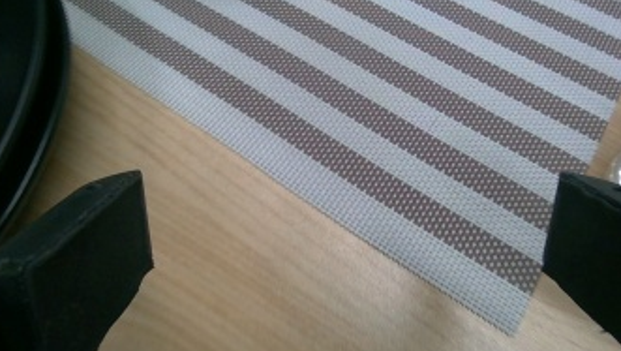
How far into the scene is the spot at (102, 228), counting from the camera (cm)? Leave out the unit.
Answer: 7
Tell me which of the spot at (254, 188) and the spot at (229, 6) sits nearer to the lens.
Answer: spot at (254, 188)
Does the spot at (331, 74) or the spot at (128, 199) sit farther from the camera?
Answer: spot at (331, 74)
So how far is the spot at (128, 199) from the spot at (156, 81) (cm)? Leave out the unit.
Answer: 10
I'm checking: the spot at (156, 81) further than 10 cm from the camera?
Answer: Yes.
